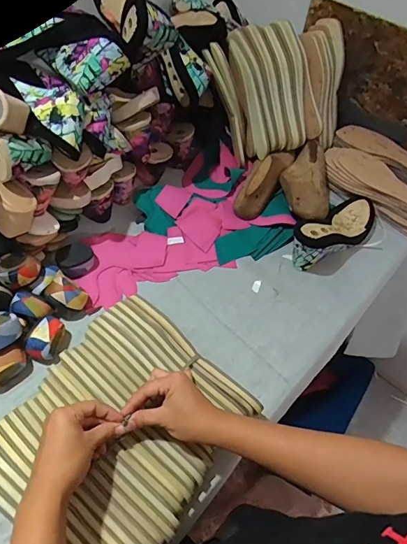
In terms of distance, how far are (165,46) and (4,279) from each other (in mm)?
422

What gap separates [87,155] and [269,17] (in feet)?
1.960

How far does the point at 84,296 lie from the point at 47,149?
0.741ft

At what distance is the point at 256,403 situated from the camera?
20.60 inches

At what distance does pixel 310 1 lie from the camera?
805mm

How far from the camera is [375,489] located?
0.350 m

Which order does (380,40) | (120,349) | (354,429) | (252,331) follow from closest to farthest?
(120,349) → (252,331) → (380,40) → (354,429)

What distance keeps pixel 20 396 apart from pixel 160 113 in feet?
1.752

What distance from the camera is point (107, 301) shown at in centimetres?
66.3

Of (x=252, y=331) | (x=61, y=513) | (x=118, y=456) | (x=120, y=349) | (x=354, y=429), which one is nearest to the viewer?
(x=61, y=513)

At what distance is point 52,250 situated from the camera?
70.2 centimetres

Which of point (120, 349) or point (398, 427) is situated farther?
point (398, 427)

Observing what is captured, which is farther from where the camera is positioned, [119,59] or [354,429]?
[354,429]

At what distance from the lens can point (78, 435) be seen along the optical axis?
40.5cm

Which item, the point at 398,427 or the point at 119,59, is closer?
the point at 119,59

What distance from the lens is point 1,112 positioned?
1.662 feet

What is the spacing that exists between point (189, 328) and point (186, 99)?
0.420 m

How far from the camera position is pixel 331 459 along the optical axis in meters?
0.380

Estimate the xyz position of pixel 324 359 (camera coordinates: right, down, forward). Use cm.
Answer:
(18.9, 13.6, 62.2)

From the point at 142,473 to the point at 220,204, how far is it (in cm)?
49.5

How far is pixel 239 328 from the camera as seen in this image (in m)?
0.653

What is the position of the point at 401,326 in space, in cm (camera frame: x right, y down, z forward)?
(58.0, 15.9, 117.9)

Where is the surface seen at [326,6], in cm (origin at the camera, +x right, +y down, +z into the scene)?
(24.2, -52.2, 78.9)
